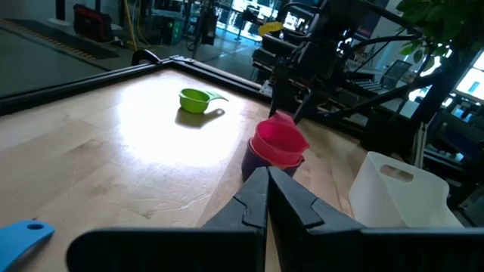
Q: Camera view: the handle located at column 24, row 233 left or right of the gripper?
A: left
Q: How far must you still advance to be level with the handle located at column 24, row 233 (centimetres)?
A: 6.2
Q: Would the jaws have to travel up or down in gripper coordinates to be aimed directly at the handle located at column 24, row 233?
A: down
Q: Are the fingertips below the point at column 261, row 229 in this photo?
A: no
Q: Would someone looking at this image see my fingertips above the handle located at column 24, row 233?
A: yes
